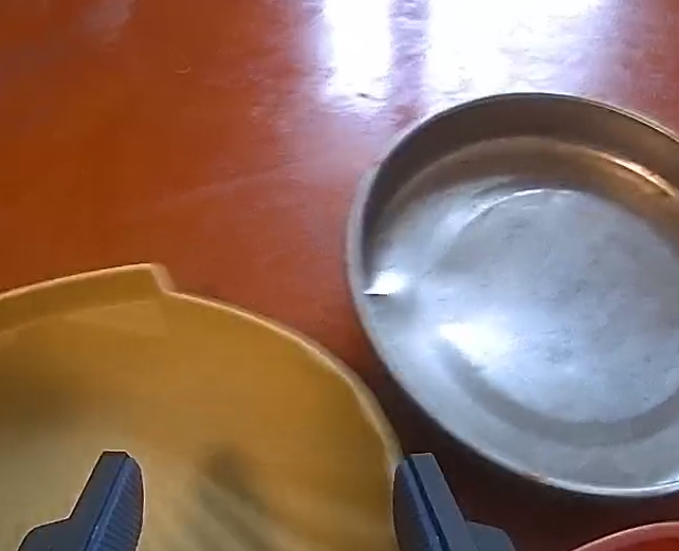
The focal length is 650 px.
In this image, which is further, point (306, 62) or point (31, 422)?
point (306, 62)

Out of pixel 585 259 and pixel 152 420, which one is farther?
pixel 585 259

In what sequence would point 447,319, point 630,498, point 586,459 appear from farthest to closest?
point 447,319, point 586,459, point 630,498

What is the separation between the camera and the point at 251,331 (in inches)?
5.99

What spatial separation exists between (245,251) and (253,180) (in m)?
0.030

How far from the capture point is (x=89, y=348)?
0.161m

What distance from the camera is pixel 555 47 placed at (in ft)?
0.854

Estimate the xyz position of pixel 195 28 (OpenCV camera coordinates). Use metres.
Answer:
(-0.062, -0.110, 0.270)

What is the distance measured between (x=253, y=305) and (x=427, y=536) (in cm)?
10.4

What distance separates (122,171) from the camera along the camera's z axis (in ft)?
0.717

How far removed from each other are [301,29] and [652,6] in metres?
0.180

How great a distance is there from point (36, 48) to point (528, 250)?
233 millimetres

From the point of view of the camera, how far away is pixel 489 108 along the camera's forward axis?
0.205 metres

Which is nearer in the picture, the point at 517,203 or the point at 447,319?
the point at 447,319

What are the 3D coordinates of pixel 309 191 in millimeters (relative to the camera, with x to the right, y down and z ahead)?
(-10, -27, 211)

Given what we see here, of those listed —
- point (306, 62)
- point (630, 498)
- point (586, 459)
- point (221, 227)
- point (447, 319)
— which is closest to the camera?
point (630, 498)

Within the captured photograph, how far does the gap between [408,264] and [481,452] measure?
2.72 inches

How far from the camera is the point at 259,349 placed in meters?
0.152

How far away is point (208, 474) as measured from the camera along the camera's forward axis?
151 millimetres

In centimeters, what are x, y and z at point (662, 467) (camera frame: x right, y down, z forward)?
(8.5, 4.9, 15.0)

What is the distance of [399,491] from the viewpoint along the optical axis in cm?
11.4

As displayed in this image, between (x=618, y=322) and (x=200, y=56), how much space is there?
190 mm

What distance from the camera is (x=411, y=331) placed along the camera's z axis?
17.7cm
